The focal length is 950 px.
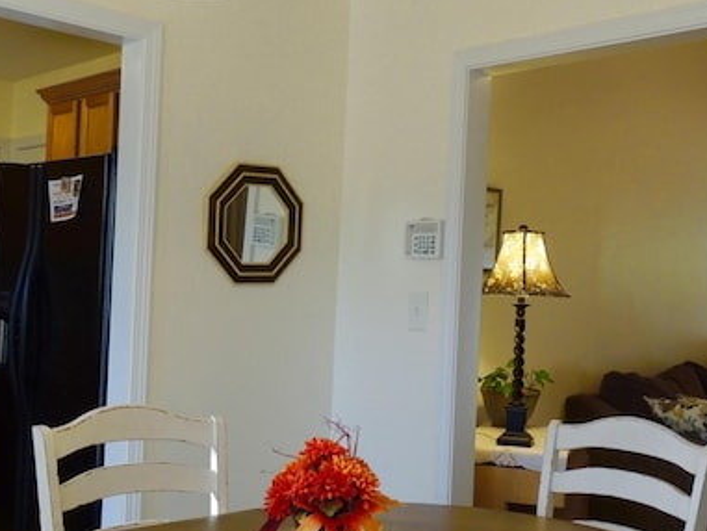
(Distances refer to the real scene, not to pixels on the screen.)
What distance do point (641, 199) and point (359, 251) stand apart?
2.07 metres

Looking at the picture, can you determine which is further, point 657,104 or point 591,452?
point 657,104

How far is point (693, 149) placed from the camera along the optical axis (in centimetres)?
541

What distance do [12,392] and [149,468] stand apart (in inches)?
67.9

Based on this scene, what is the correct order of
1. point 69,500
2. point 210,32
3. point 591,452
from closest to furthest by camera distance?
point 69,500, point 210,32, point 591,452

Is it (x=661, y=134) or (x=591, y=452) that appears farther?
(x=661, y=134)

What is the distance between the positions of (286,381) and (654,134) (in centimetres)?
269

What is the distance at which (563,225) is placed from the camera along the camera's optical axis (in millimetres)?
4598

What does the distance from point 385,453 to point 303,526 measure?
211cm

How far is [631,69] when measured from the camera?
496 centimetres

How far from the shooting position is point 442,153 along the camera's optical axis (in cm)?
338

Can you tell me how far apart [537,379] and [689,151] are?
2040 millimetres

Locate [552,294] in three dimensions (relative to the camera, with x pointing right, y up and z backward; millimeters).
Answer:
(812, -118, -3872)

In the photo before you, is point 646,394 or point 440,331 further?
point 646,394

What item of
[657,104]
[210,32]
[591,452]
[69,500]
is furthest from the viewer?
[657,104]

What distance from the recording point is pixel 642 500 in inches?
80.8

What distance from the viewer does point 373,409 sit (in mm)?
3566

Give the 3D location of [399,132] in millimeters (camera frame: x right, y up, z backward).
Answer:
(173, 491, -3537)

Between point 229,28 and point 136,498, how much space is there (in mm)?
1648

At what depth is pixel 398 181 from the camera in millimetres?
3530

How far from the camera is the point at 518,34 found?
317cm

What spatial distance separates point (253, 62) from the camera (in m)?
3.45

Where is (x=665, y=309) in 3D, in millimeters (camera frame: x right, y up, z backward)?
(1720, -241, -5215)
